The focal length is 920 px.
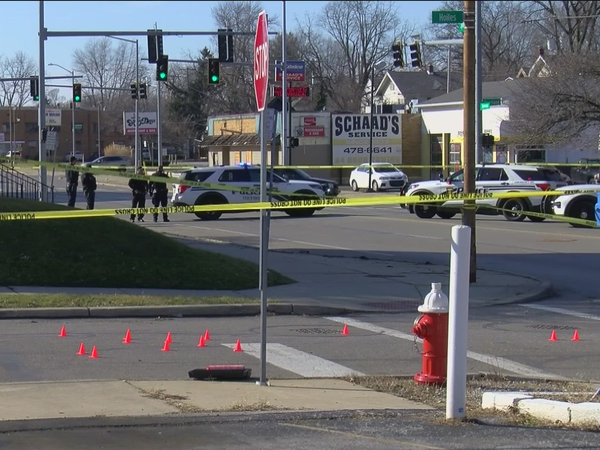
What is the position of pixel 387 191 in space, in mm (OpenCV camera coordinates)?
(4623, -1801, 48866)

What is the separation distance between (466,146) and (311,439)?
941 cm

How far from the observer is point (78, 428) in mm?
6387

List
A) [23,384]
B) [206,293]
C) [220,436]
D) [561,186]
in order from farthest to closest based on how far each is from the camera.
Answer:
[561,186], [206,293], [23,384], [220,436]

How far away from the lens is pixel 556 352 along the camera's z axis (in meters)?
10.3

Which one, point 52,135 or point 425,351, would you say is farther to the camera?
point 52,135

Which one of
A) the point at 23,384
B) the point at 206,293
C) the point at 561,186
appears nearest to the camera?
the point at 23,384

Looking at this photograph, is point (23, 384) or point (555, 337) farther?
point (555, 337)

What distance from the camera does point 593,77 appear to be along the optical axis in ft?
124

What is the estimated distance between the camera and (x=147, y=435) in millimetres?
6309

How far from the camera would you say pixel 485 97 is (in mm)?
53504

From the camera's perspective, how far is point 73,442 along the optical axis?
607cm

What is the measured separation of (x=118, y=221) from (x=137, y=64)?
112ft

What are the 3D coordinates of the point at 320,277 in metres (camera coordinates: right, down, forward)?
(0.36, 0.93, 16.29)

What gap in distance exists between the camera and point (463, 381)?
21.7 ft

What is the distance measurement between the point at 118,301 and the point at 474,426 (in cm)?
712

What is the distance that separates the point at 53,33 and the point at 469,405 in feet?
81.1

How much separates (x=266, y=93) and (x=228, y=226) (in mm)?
20982

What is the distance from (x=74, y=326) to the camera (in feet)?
37.6

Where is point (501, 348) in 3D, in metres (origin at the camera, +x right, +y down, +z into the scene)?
(2.27, 1.40, 10.48)

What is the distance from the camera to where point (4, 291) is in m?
13.5

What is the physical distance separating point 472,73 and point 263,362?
8.46 meters

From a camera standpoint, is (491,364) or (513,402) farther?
(491,364)
